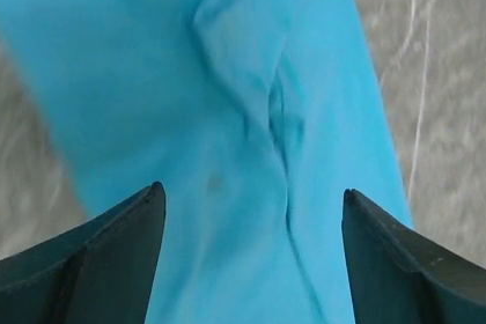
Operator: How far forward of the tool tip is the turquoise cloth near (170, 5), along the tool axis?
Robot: 0.109 m
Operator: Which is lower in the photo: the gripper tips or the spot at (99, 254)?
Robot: The spot at (99, 254)
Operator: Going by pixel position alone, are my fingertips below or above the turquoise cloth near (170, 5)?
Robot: Below
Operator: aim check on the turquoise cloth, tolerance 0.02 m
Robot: Nope
